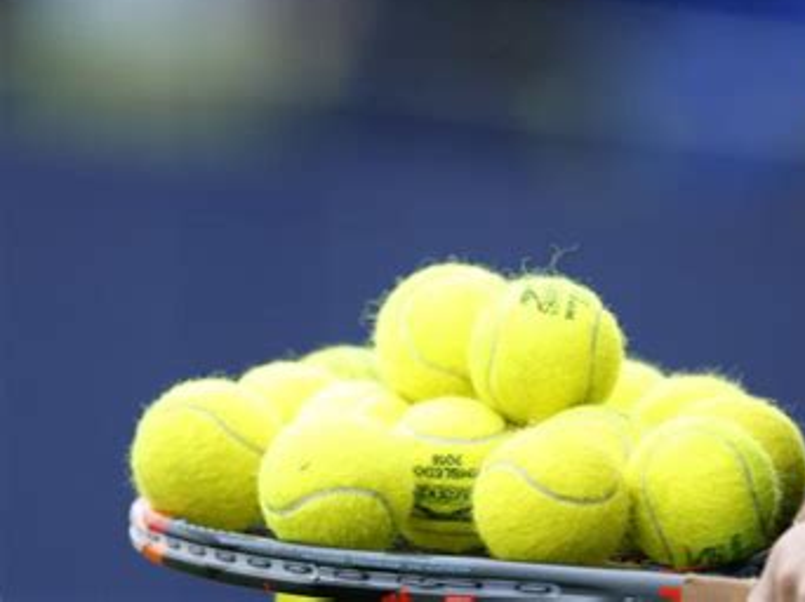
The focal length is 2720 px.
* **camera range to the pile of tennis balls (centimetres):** 121.9
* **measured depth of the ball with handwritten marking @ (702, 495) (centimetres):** 115.0
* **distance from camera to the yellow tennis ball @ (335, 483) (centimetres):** 116.3
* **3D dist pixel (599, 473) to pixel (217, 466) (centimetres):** 17.4
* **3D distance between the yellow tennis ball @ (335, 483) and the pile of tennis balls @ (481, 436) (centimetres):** 8.5
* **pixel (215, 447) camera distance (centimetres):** 121.4
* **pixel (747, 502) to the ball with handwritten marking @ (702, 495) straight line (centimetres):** 2.1
